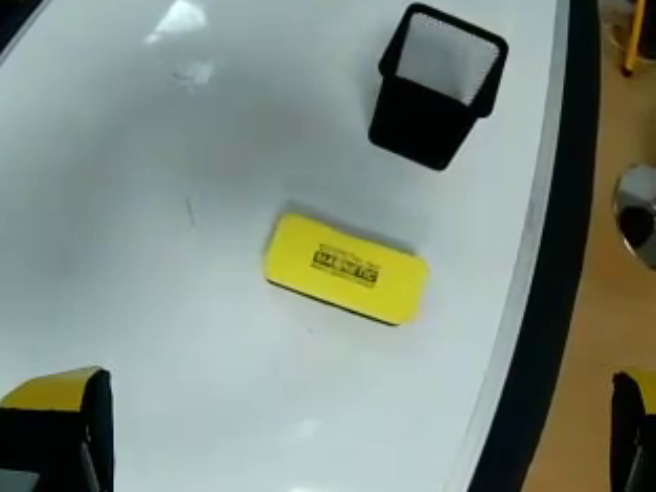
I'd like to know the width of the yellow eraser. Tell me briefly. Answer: Around 4.8 cm, I'd say.
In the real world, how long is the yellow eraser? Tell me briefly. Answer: Best guess, 10.9 cm.
